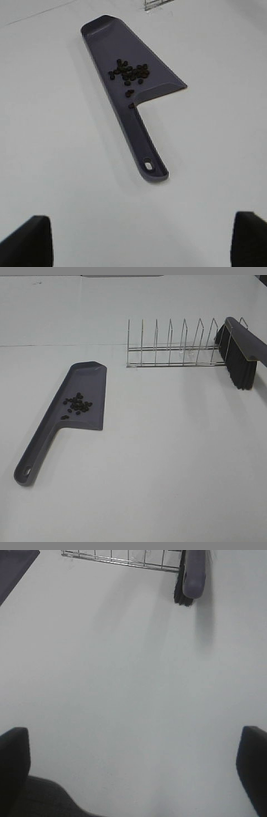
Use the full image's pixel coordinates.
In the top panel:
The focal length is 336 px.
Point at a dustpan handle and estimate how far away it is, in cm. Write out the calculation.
Location: (145, 147)
Opposite edges: (131, 150), (151, 140)
Apparent span = sqrt((151 - 131)^2 + (150 - 140)^2) = 22 px
Real span: about 2.9 cm
Depth = focal length * real span / apparent span = 336 * 2.9 / 22 = 44.3 cm
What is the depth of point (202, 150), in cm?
42.9
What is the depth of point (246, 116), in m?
0.455
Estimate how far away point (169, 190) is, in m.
0.399
